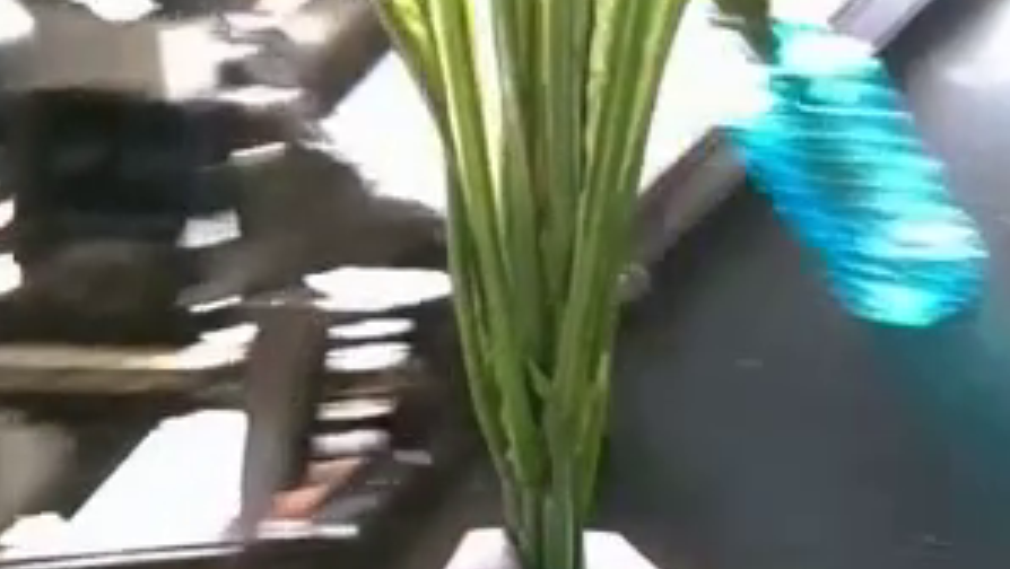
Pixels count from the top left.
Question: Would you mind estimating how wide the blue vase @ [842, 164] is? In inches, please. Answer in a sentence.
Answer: The blue vase @ [842, 164] is approximately 2.4 in in width.

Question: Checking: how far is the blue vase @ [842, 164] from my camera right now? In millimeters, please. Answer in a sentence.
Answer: The camera is separated from the blue vase @ [842, 164] by 436 mm.

